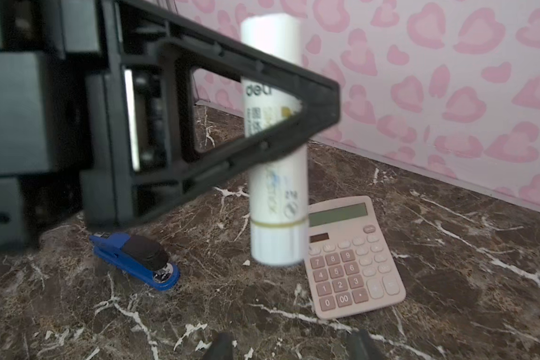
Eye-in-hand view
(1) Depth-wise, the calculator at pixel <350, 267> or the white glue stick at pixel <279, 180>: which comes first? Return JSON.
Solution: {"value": "white glue stick"}
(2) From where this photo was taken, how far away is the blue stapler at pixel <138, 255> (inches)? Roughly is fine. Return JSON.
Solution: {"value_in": 17}
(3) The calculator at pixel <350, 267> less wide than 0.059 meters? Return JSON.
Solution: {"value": false}
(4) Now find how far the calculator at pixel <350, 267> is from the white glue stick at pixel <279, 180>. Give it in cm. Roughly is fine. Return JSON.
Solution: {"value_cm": 34}
